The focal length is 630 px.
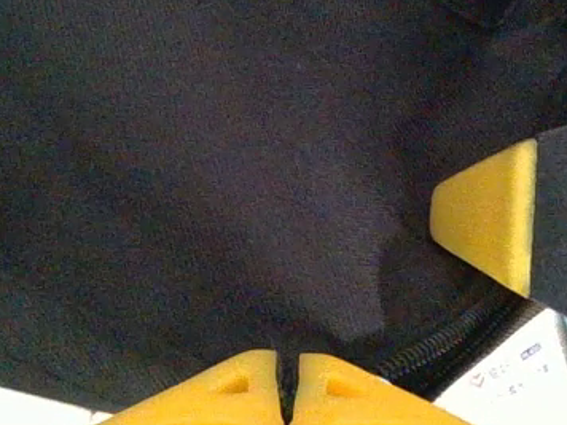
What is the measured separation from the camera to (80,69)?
0.208 meters

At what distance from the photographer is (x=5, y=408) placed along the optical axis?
0.270m

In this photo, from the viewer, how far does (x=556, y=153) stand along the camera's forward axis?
139 mm

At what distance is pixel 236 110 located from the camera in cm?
21.3

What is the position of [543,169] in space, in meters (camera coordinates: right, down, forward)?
(0.059, -0.010, 0.141)

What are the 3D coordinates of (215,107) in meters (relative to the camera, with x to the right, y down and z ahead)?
(-0.023, -0.036, 0.212)

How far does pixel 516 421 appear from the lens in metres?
0.366

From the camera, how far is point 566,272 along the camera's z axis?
0.137m

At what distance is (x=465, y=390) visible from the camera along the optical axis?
354 millimetres

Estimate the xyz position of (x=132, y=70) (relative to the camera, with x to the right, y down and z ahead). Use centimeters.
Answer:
(-5.1, -4.8, 21.1)

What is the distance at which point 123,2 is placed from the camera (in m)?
0.216

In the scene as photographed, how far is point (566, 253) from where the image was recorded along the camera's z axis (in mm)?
137
